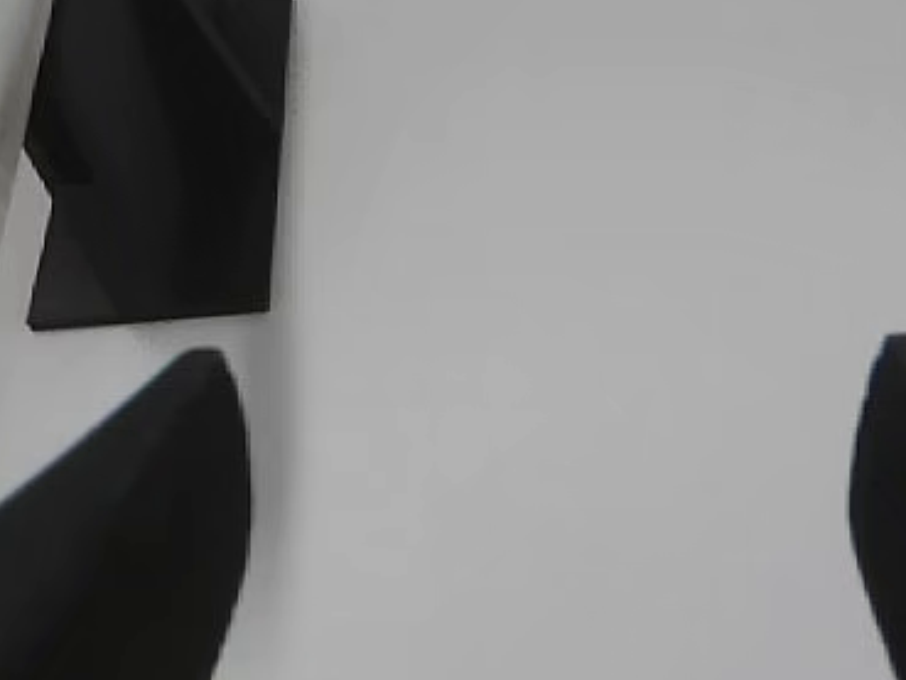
Distance between end-effector fingertips and the black stand near (158,114)?
It's 0.302m.

